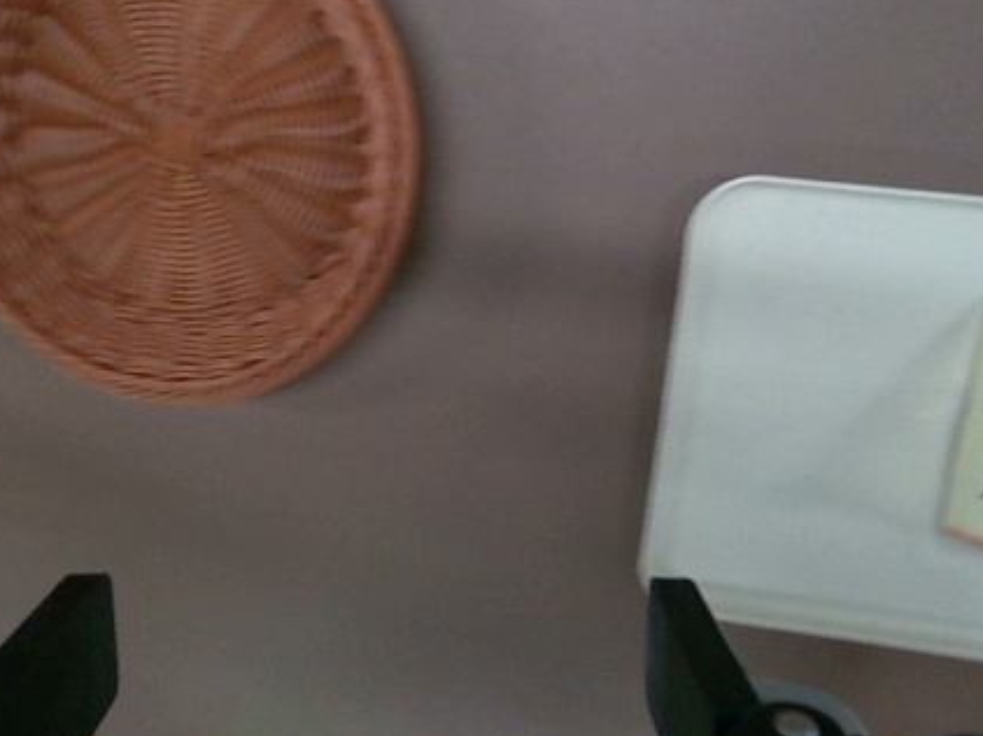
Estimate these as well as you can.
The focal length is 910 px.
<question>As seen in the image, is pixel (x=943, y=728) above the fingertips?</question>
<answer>no</answer>
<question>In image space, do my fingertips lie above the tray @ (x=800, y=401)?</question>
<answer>no</answer>
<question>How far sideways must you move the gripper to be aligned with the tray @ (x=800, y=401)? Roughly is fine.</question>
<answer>right 8 in</answer>
